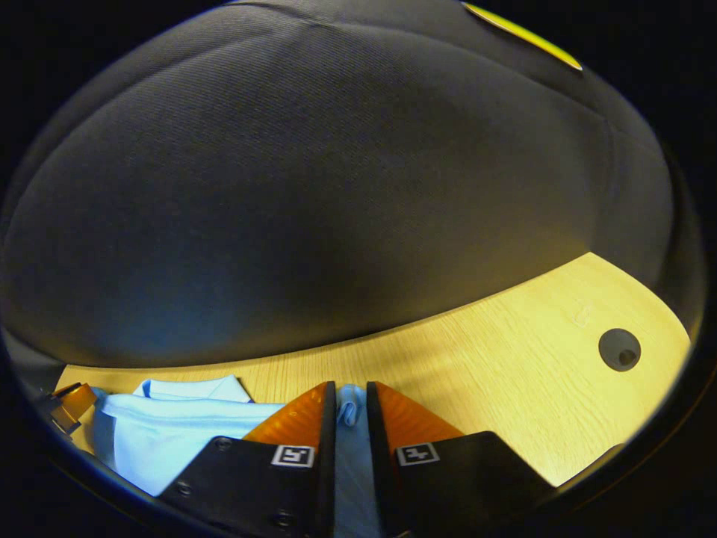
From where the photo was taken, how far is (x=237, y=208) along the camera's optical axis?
0.339 feet

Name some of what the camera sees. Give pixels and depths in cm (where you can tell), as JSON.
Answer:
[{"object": "table", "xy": [508, 373]}, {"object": "shirt", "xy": [166, 434]}, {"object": "wall", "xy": [330, 187], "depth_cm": 10.9}]

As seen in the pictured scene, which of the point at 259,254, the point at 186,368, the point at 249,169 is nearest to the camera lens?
the point at 249,169

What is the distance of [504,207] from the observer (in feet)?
0.47

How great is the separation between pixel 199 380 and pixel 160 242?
0.20 meters

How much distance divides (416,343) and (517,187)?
171mm

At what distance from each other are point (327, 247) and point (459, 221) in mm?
87

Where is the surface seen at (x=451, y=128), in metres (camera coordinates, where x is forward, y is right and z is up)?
(0.095, 0.048, 0.080)

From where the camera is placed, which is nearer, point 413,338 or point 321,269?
point 321,269

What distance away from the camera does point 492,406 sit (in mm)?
137

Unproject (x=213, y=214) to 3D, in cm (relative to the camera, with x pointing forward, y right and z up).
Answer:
(10.1, -7.2, 3.2)

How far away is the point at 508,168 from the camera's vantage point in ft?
0.39

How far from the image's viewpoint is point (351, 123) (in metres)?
0.09

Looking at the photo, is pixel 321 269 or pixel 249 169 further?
pixel 321 269

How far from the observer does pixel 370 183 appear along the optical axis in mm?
112

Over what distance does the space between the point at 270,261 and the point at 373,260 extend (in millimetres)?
63

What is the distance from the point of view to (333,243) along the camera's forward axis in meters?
0.13

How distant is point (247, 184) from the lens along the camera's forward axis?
96 mm
